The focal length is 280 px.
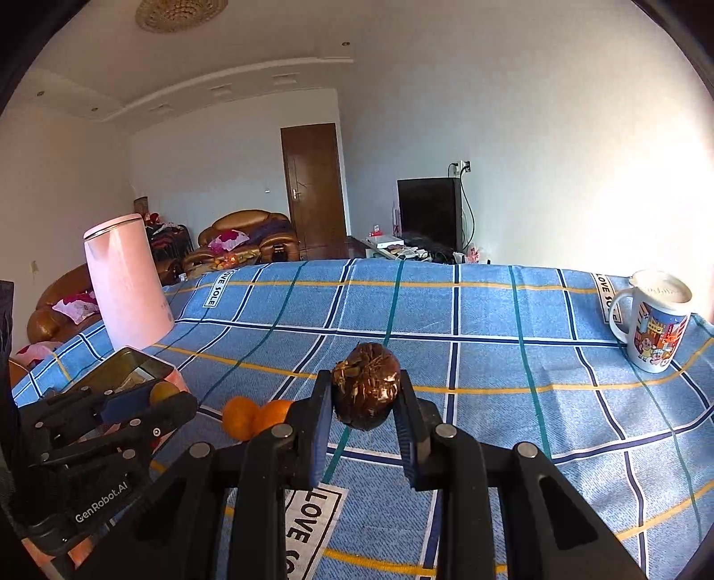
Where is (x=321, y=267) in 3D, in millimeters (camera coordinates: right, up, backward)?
(-59, 60, -408)

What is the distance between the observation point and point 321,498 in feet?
0.48

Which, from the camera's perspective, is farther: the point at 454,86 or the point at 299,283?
the point at 454,86

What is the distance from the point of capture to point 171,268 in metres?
2.87

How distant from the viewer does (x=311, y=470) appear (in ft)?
0.21

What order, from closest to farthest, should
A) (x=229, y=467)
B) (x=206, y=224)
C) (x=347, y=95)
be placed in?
(x=229, y=467) < (x=347, y=95) < (x=206, y=224)

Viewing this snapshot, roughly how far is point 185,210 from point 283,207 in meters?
1.62

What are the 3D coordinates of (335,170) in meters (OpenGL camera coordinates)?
(-0.396, 2.226, -4.067)

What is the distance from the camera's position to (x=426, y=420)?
8.4 cm

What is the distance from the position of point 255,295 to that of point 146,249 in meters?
0.21

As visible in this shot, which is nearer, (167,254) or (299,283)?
(299,283)

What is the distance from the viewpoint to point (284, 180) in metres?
3.86

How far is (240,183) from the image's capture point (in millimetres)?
3632

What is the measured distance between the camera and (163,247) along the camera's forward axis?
122.46 inches

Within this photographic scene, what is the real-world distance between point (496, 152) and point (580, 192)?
1.783 ft

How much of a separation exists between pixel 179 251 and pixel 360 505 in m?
4.18

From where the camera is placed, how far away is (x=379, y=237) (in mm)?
2353

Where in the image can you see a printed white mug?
(654, 321)

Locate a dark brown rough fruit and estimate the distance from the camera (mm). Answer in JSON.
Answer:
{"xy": [366, 388], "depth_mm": 96}
